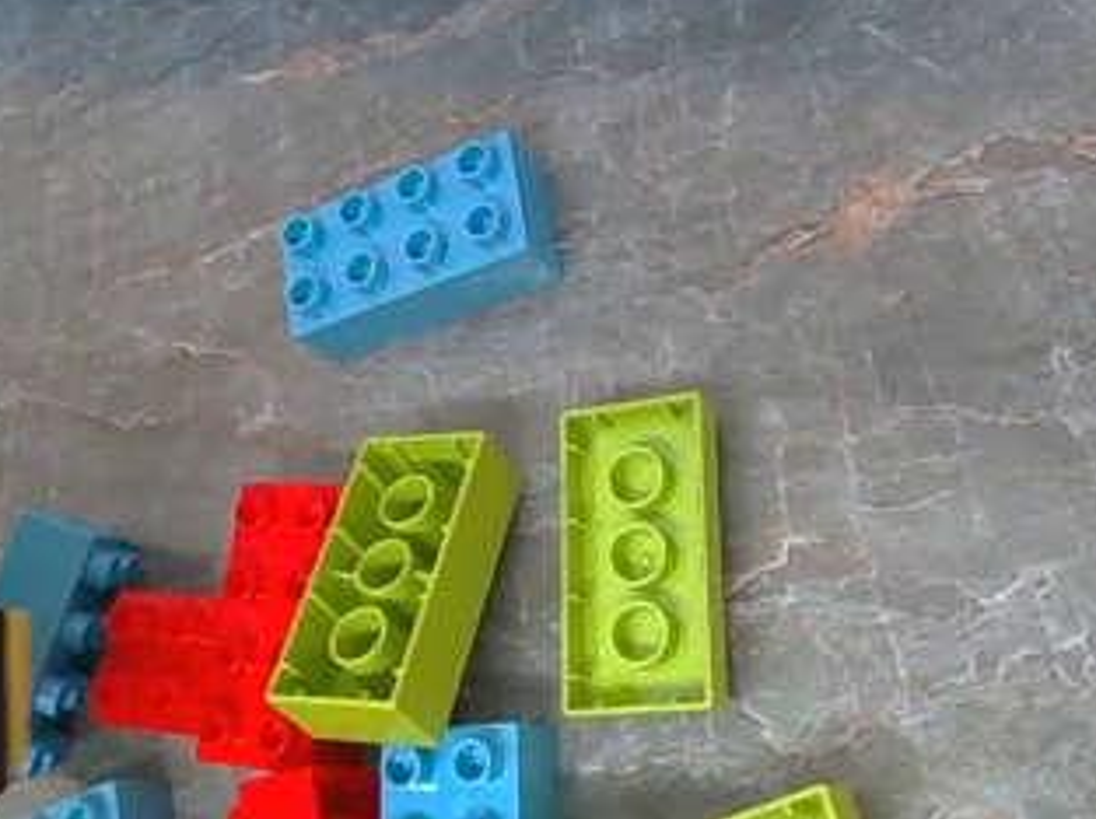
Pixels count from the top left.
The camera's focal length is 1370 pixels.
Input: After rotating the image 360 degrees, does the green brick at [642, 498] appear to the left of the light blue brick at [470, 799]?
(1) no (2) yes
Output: (1)
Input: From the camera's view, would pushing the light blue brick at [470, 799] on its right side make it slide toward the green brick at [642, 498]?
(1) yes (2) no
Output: (2)
